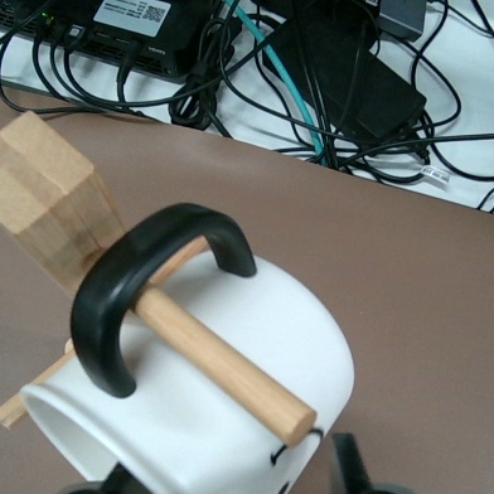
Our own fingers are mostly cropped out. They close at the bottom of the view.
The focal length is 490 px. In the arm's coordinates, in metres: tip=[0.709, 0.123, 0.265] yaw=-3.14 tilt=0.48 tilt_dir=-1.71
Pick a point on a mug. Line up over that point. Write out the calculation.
Mug: pixel (208, 435)
Going straight down, the gripper lands at: (244, 473)
Error right in the picture ≈ -0.011 m
Error up in the picture ≈ 0.009 m
Picture right, in the arm's axes = (cos(yaw), sin(yaw)) = (cos(-3.14), sin(-3.14)) = (-1.000, -0.002)
Picture up, in the arm's axes = (-sin(yaw), cos(yaw)) = (0.002, -1.000)
Move = error right × picture right + error up × picture up = -0.011 × (-1.000, -0.002) + 0.009 × (0.002, -1.000) = (0.011, -0.009) m
Target = tip + move = (0.709, 0.123) + (0.011, -0.009) = (0.720, 0.114) m
Length of the move = √(0.011² + (-0.009)²) = 0.014 m
Lined up before moving (within 0.02 m)? 0.014 < 0.02, so yes
